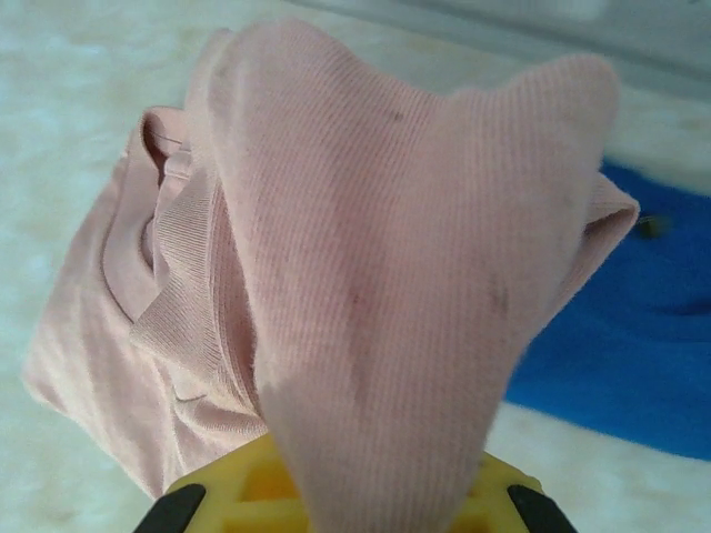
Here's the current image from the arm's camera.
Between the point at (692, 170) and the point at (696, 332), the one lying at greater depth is the point at (692, 170).
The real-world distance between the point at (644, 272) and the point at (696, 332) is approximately 43 mm.
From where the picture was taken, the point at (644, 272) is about 251 mm away.
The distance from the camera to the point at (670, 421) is 241 mm.
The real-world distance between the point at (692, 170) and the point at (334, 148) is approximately 333 mm.
